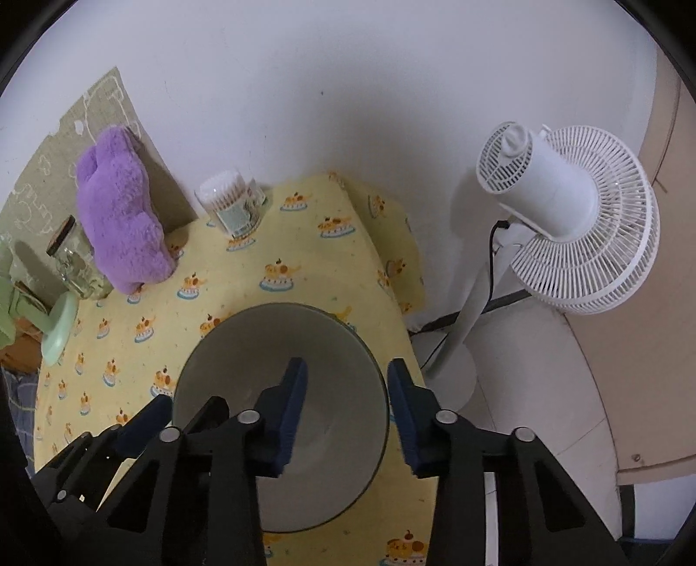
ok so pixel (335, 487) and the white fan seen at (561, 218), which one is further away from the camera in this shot Probably the white fan seen at (561, 218).
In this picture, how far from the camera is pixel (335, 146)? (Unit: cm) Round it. It's about 32 cm away.
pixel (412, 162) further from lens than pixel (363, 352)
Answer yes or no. yes
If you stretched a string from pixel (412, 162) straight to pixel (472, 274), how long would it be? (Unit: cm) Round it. roughly 41 cm
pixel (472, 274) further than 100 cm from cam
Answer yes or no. no
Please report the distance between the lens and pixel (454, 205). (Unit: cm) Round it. It's 45 cm away.
